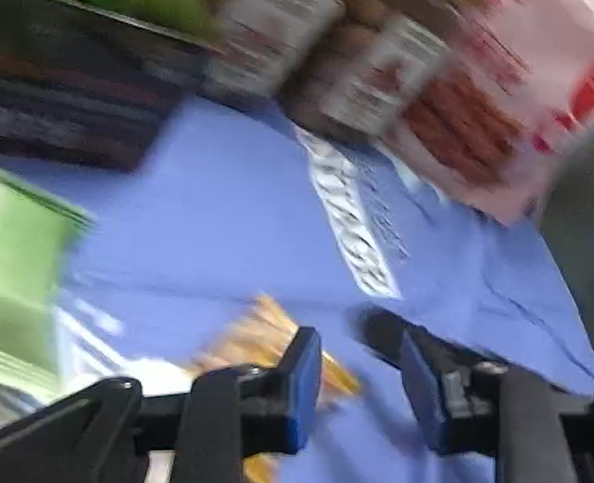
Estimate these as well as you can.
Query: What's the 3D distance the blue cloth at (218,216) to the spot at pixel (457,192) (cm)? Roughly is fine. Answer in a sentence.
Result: A straight line from the blue cloth at (218,216) to the spot at pixel (457,192) would be 27 cm long.
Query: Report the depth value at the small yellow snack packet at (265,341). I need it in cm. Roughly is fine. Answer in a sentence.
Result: The distance between the lens and the small yellow snack packet at (265,341) is 25 cm.
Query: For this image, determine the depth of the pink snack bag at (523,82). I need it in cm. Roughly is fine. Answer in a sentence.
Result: As far as I can tell, the pink snack bag at (523,82) is 44 cm from the camera.
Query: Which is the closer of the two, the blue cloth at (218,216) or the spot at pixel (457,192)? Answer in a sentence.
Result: Depth-wise, of the blue cloth at (218,216) and the spot at pixel (457,192), the nearer is the blue cloth at (218,216).
